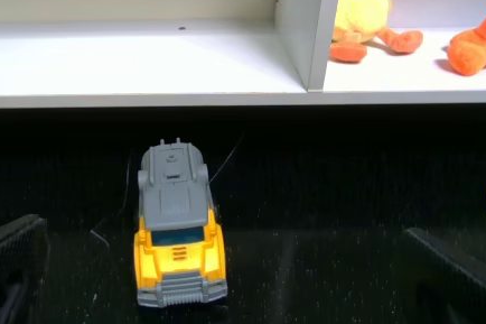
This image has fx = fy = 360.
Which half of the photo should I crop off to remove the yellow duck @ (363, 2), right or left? Right.
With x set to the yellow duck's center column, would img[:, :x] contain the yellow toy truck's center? Yes.
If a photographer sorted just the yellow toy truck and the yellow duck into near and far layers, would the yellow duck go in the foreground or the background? The background.
